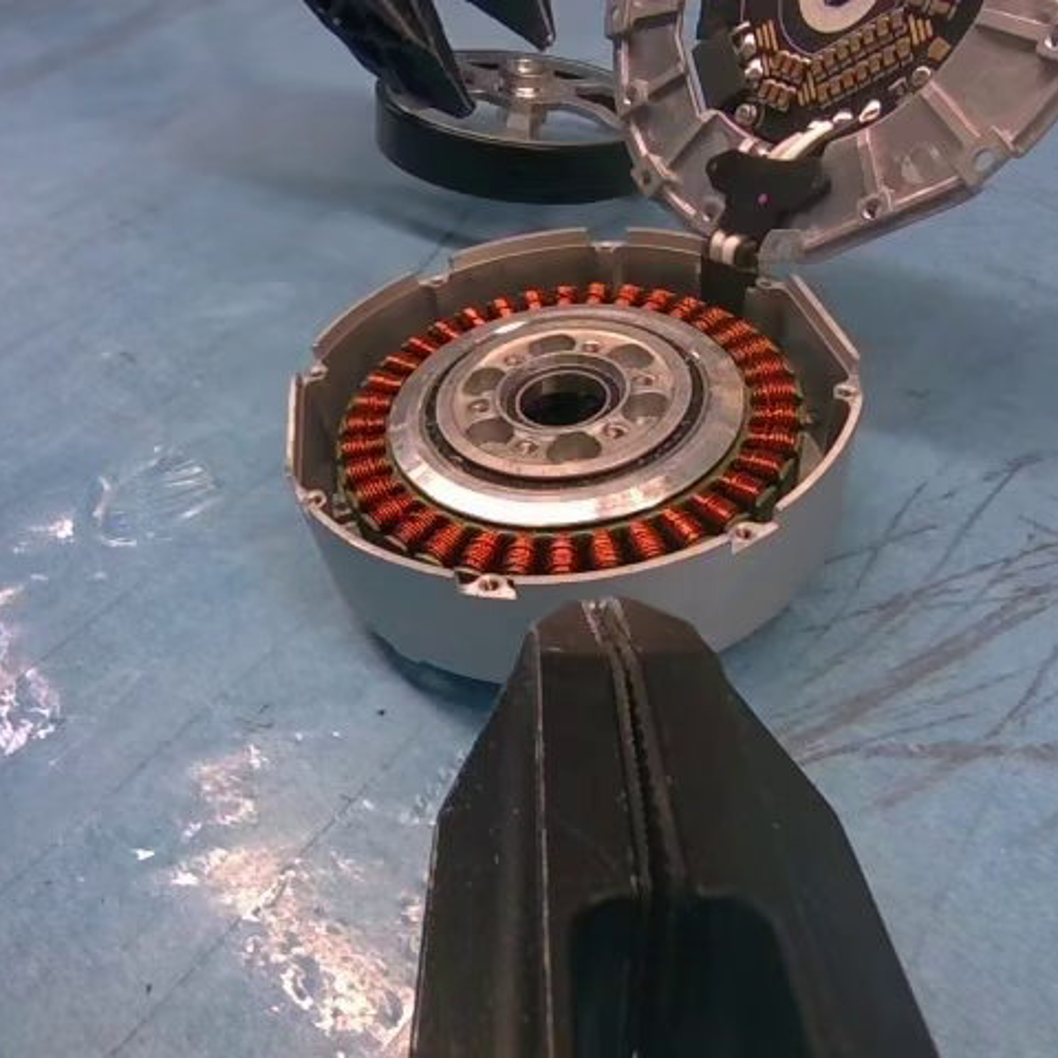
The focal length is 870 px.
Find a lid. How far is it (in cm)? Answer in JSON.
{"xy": [915, 98], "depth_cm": 16.2}
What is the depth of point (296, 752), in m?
0.164
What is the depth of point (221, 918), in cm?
14.5
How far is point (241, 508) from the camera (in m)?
0.214
